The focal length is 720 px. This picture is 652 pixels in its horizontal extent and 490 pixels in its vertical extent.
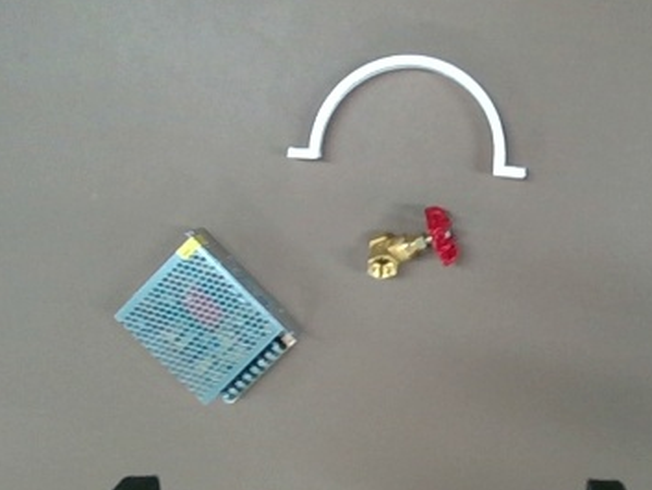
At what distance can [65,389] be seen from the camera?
2.282 ft

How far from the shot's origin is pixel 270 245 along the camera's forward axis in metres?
0.646

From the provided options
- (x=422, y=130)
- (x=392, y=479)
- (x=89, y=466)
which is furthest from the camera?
(x=89, y=466)

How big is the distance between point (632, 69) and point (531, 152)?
0.109 metres

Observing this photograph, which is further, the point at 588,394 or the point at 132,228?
the point at 132,228

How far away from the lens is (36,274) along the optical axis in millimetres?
686

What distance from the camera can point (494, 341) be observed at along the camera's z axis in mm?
622

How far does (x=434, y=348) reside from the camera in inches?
24.87

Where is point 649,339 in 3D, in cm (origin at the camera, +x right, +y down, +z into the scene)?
(28.4, 8.3, 59.8)

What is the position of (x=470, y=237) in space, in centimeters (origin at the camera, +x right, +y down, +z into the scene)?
(12.6, -0.6, 61.4)

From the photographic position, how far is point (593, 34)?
575 mm

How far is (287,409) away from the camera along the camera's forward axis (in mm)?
662

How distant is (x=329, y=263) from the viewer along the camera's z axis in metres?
0.639

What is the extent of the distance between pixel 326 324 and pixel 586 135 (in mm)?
281

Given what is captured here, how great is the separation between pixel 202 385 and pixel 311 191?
0.640ft

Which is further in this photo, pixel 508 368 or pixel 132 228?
pixel 132 228

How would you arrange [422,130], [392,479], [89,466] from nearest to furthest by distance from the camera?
[422,130] < [392,479] < [89,466]

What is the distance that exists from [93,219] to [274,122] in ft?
0.611

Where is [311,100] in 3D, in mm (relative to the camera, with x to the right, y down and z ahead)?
(-11, -124, 623)

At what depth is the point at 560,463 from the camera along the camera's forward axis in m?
0.625

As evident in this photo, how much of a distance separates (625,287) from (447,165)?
0.616ft

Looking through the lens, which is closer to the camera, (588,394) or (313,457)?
(588,394)

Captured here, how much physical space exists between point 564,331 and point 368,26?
31.3 centimetres
